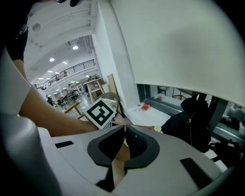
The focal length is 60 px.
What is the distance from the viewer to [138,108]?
2.791 ft

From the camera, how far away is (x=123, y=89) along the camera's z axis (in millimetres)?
791

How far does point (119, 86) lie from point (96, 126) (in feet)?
2.49

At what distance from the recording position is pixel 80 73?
15.846ft

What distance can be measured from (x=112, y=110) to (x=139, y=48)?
0.65 meters

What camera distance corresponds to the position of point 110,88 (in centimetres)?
159.8

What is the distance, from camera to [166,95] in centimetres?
127.5

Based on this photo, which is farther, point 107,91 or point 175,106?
point 107,91

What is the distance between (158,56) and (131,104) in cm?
71.5

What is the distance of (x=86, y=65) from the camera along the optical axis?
15.898 ft

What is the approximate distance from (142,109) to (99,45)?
5.781 feet

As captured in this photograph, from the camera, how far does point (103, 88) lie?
5.908 ft

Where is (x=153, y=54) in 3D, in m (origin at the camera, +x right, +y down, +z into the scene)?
(0.236, -0.359, 0.386)

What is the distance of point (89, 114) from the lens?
0.400 feet

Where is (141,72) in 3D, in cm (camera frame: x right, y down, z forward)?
(18.8, -28.1, 61.2)

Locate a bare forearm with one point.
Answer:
(49, 114)

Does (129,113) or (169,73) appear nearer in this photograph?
(169,73)

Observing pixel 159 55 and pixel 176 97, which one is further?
pixel 176 97
